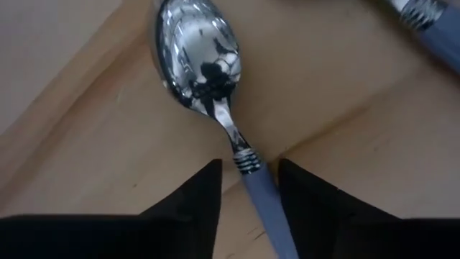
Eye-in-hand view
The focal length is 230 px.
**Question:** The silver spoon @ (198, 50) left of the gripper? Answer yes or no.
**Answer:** yes

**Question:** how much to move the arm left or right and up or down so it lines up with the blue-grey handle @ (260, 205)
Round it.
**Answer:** 0 cm right, 1 cm down

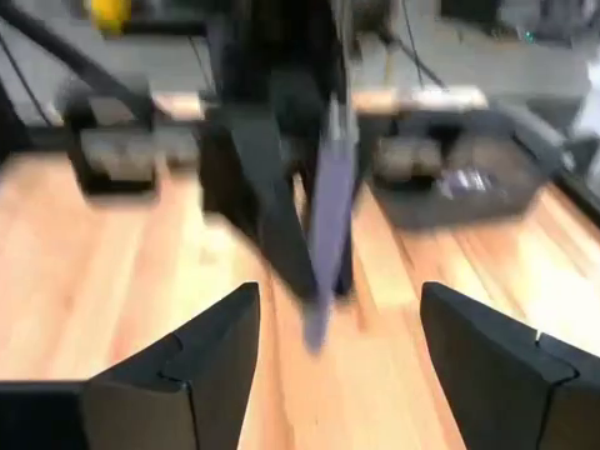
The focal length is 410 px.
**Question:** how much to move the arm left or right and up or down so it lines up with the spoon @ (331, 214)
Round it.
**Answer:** 0 cm left, 1 cm up

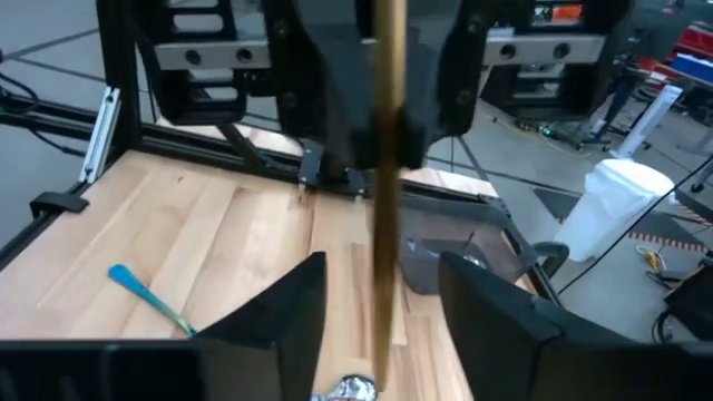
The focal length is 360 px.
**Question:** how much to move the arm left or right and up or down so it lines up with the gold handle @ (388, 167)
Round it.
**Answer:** 0 cm left, 3 cm up

